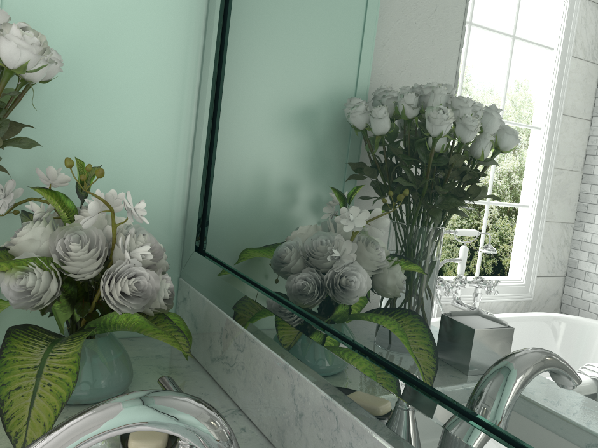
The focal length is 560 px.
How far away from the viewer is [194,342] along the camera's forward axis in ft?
3.78

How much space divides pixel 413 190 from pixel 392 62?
16 centimetres

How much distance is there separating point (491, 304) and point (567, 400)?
0.34 feet

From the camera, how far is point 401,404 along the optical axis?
0.61m

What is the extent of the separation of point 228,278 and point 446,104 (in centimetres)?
56

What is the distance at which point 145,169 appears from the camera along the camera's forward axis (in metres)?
1.18

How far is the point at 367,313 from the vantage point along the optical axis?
0.69m

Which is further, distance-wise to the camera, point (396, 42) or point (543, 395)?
point (396, 42)

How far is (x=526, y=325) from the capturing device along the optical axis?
1.62 feet

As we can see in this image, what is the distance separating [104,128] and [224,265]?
0.37 metres

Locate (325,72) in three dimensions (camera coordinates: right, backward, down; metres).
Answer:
(0.04, -0.79, -0.21)

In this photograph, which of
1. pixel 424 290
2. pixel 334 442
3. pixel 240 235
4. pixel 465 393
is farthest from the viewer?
pixel 240 235

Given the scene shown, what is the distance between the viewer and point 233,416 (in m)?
0.93

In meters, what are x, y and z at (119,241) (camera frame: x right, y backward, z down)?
(-0.28, -0.87, 0.03)

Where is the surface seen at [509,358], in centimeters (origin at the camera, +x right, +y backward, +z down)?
(19, -51, 12)

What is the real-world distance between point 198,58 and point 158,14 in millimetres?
117

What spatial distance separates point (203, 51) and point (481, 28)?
2.53 ft

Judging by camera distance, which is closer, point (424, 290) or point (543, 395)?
point (543, 395)

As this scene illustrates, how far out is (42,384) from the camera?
2.54ft

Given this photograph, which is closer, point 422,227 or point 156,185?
point 422,227

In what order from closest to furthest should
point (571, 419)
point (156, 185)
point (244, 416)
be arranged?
point (571, 419) → point (244, 416) → point (156, 185)

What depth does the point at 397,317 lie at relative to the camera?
25.2 inches

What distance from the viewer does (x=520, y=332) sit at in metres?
0.50
